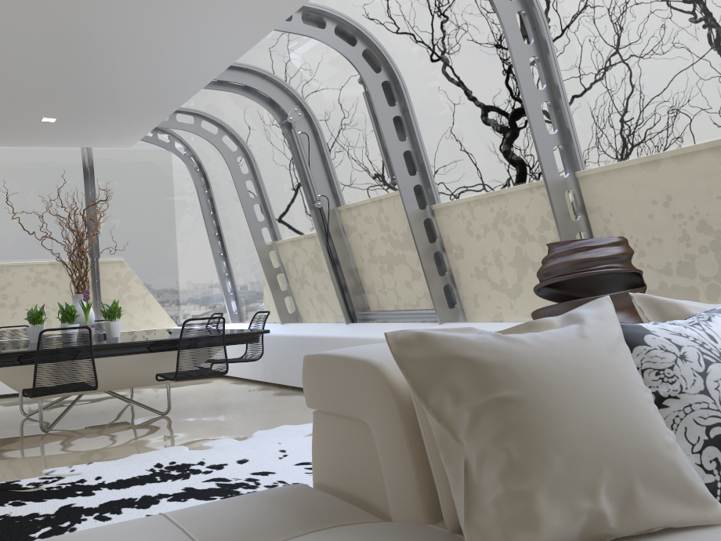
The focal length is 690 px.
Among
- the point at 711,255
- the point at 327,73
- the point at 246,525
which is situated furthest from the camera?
the point at 327,73

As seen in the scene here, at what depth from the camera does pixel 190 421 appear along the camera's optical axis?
6.13 meters

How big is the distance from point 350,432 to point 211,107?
21.6 ft

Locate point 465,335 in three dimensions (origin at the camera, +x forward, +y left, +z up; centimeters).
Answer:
(152, -23, -14)

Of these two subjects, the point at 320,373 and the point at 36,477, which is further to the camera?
the point at 36,477

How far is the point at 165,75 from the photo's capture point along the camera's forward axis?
18.8ft

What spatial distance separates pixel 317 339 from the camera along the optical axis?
7202 mm

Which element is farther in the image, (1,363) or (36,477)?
(1,363)

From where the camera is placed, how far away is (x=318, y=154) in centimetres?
705

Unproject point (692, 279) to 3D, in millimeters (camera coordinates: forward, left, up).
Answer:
(4137, -1997, -54)

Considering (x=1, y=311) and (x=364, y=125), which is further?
(x=1, y=311)

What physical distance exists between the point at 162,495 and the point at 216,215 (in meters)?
6.48

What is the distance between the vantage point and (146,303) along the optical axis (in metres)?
9.79

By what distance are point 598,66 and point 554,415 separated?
137 inches

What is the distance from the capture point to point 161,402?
7.49 m

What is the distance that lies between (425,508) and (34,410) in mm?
7040

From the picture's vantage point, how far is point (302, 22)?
211 inches

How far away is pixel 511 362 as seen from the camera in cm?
143

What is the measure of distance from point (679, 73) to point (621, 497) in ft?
10.6

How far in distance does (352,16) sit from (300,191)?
8.43 feet

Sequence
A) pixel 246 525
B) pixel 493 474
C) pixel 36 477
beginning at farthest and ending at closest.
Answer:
pixel 36 477, pixel 246 525, pixel 493 474

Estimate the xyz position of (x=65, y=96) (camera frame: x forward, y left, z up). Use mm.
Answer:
(6150, 2573, 1514)

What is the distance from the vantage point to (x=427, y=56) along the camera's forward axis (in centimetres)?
541
